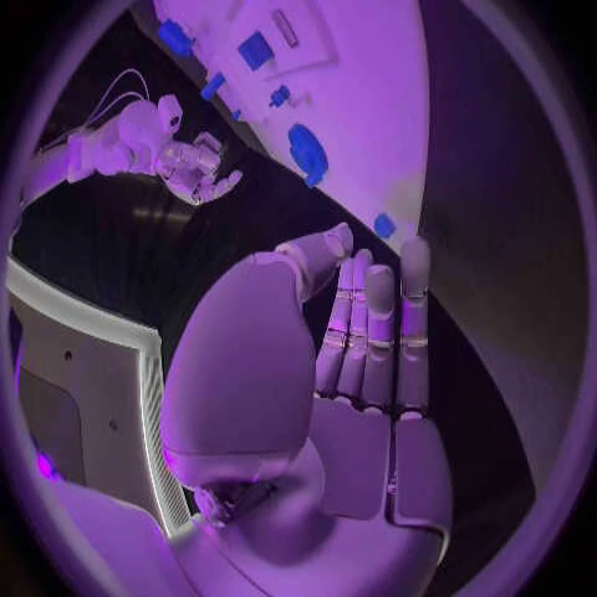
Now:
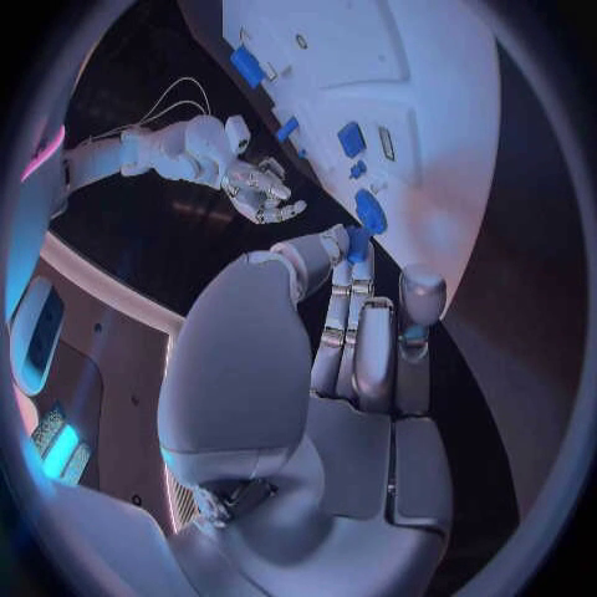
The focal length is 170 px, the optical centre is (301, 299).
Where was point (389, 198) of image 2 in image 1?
[317, 115]
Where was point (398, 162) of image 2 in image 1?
[304, 44]
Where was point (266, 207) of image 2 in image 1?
[203, 184]
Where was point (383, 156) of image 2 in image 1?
[288, 47]
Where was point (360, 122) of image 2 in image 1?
[261, 27]
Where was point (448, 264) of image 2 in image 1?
[408, 170]
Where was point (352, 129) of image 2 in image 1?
[251, 38]
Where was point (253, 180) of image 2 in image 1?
[182, 156]
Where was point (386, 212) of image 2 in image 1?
[322, 143]
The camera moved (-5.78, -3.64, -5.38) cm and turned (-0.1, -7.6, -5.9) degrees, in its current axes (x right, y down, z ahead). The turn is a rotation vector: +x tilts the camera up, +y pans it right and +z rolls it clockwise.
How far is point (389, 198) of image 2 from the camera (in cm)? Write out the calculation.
Match in image 1: (317, 115)
Lens distortion: too large to triangulate
Estimated depth ≈ 16.9 cm
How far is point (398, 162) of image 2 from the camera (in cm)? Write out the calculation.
Match in image 1: (304, 44)
Lens distortion: too large to triangulate
Estimated depth ≈ 10.6 cm
